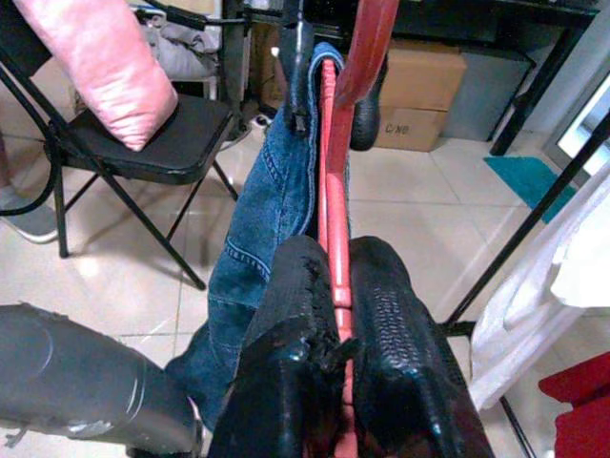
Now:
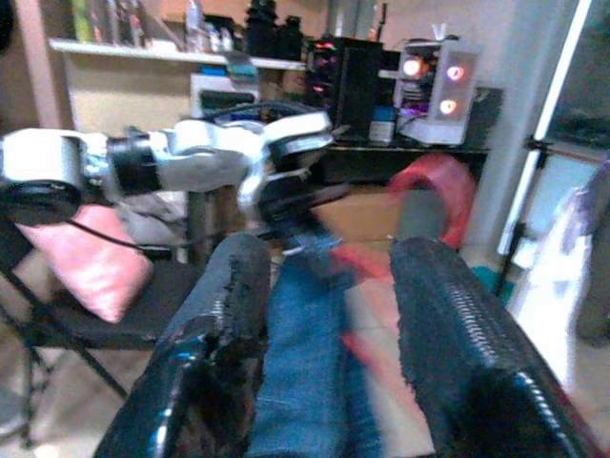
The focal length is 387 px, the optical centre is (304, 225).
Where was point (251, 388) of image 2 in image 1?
on the gripper
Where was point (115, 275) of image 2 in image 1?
[139, 100]
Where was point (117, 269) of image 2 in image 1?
[141, 94]
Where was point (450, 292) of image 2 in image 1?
on the gripper
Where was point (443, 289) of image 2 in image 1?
on the gripper
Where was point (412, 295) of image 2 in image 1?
on the gripper
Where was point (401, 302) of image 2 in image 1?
on the gripper
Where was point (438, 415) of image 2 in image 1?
on the gripper
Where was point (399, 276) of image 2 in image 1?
on the gripper
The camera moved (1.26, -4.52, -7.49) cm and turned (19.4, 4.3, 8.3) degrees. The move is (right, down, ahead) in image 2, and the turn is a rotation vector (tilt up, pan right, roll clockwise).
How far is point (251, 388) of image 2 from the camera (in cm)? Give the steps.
Same point in image 1: it moves with the camera, so can't triangulate
Depth by eye ≈ 6.9 cm
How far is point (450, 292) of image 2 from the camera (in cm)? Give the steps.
Same point in image 1: it moves with the camera, so can't triangulate
Depth by eye ≈ 7.0 cm
